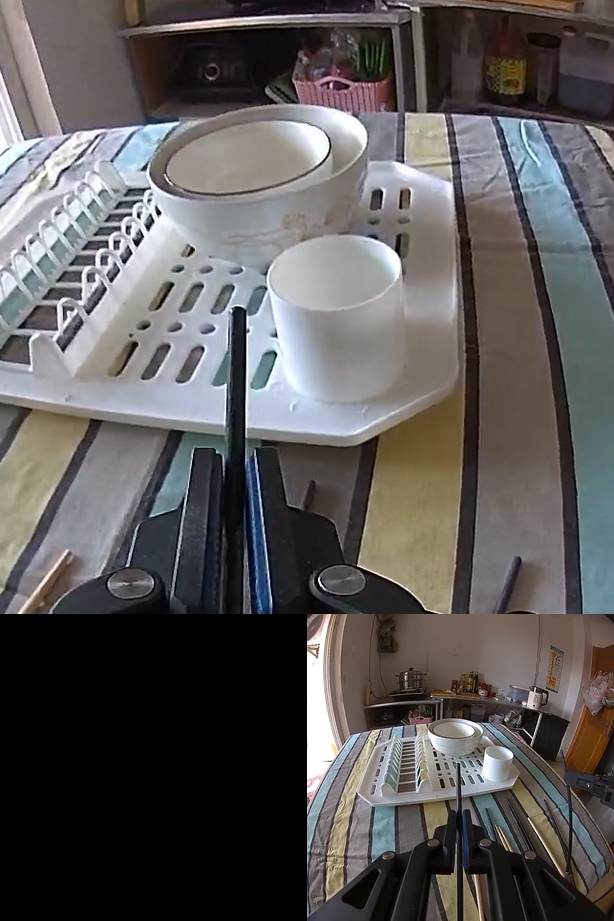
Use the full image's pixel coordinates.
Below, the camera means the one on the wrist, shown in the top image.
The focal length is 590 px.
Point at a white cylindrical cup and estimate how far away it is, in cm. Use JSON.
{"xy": [334, 316], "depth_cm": 26.3}
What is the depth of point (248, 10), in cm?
124.1
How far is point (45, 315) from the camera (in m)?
0.419
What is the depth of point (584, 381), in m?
0.287
